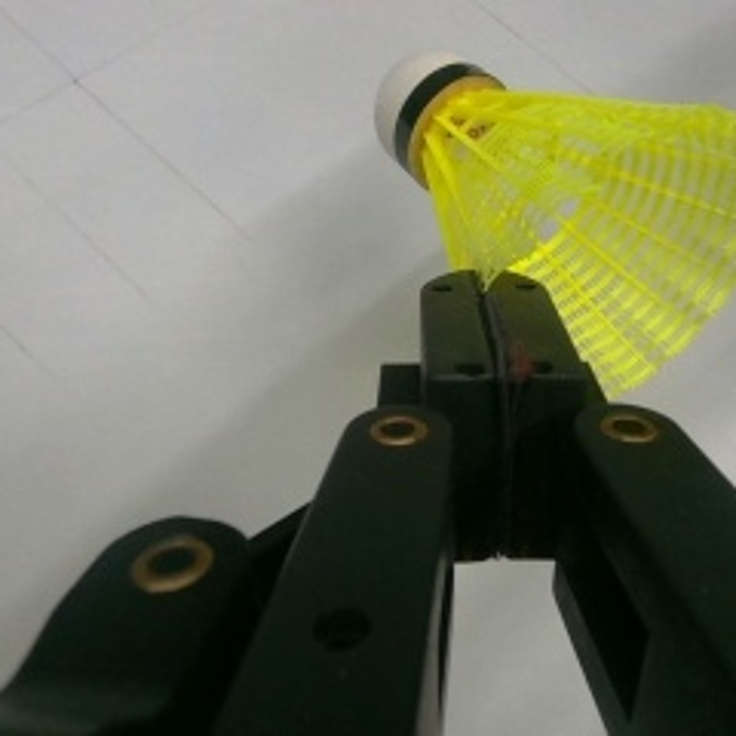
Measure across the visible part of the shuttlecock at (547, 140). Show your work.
Physical size ≈ 7.2 cm
Edge pixels: (441, 53), (729, 291)
Size in pixels = √((729 - 441)² + (291 - 53)²) = 374 px
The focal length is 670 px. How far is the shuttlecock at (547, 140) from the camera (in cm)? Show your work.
Depth = focal length · physical size / size in pixels = 670 · 7.2 / 374 = 12.9 cm
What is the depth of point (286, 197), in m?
0.191
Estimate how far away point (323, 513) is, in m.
0.058
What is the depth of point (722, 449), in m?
0.183
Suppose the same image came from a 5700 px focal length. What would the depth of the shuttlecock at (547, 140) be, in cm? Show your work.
Depth = focal length · physical size / size in pixels = 5700 · 7.2 / 374 = 109.7 cm
